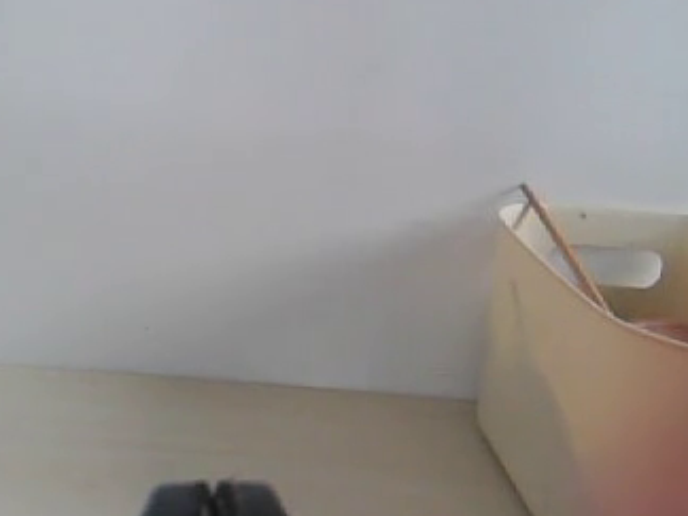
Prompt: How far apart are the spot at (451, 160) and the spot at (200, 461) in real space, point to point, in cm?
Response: It comes to 24.3 centimeters.

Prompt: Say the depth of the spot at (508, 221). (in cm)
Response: Maybe 63.5 centimeters.

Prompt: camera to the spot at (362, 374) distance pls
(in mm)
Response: I'd estimate 709 millimeters.

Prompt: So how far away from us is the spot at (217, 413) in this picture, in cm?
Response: Maybe 64.9 centimeters.

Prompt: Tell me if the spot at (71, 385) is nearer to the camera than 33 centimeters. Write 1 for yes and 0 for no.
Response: 0

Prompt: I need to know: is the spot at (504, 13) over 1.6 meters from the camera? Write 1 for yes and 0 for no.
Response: 0

